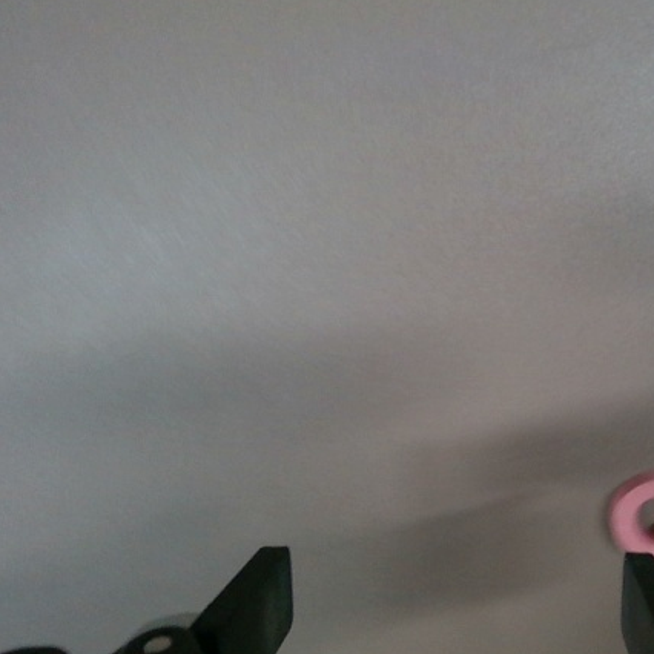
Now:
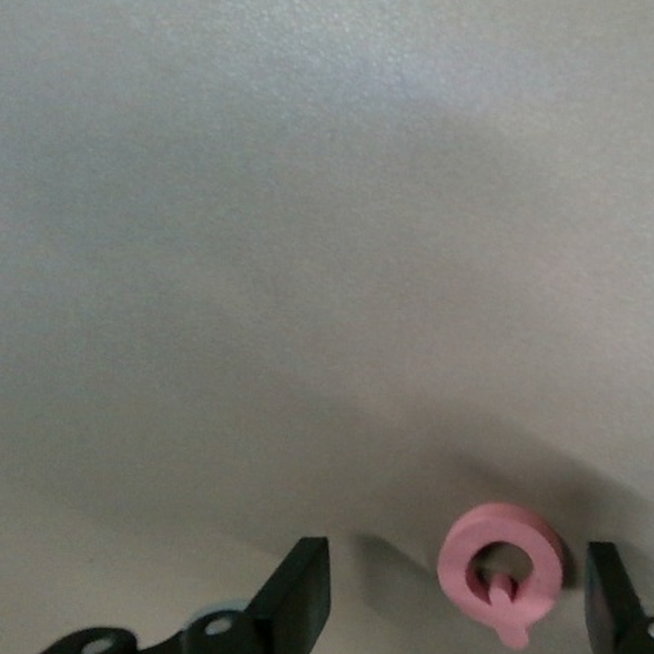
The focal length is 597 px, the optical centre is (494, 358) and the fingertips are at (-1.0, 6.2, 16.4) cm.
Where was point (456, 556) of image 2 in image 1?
[622, 517]
